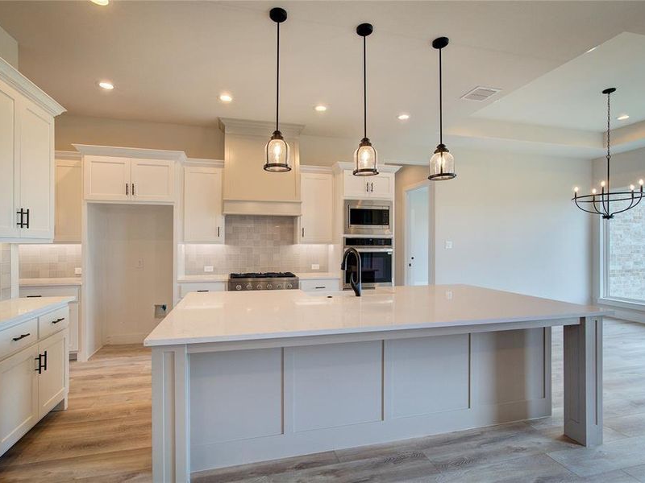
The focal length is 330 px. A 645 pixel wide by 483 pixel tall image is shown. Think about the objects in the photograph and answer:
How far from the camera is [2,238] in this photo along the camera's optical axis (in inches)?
82.0

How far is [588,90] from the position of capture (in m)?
4.11

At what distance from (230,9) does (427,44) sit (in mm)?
1518

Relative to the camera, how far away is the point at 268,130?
4.28 metres

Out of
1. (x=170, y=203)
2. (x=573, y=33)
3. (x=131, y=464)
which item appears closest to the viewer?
(x=131, y=464)

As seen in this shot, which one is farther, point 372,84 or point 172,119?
point 172,119

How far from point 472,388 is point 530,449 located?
44cm

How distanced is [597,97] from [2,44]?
616 centimetres

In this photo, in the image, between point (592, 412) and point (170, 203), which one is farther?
point (170, 203)

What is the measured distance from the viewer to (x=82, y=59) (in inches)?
108

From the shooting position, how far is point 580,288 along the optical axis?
20.4 ft

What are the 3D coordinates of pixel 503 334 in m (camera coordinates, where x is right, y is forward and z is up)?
(1.28, 2.42, -0.66)

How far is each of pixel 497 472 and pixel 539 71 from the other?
3.28m

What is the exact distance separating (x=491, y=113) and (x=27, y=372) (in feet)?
18.9

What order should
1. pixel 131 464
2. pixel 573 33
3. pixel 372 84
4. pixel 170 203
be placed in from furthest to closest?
pixel 170 203 > pixel 372 84 > pixel 573 33 > pixel 131 464

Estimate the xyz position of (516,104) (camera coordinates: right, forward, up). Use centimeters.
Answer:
(255, 450, 182)

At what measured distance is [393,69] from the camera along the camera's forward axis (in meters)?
3.04

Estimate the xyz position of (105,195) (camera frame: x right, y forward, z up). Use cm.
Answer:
(-250, 369, 53)

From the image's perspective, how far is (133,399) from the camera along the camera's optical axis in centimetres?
276

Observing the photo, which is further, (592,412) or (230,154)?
(230,154)

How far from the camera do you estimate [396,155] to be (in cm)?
523

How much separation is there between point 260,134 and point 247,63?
1419mm

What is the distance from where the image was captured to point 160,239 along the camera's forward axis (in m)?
4.36
